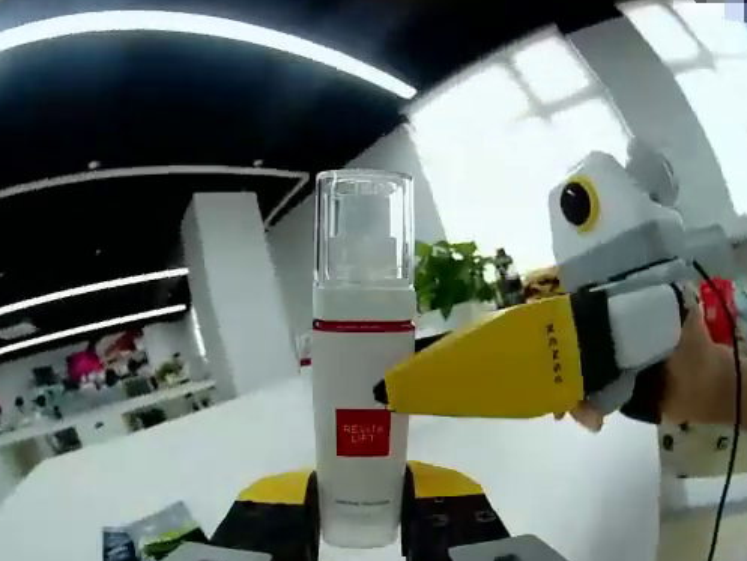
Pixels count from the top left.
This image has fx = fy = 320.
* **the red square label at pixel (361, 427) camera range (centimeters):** 8.5
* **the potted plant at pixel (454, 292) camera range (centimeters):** 93.8
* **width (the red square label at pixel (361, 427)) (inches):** 0.6
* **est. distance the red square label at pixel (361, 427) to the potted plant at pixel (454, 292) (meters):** 0.916
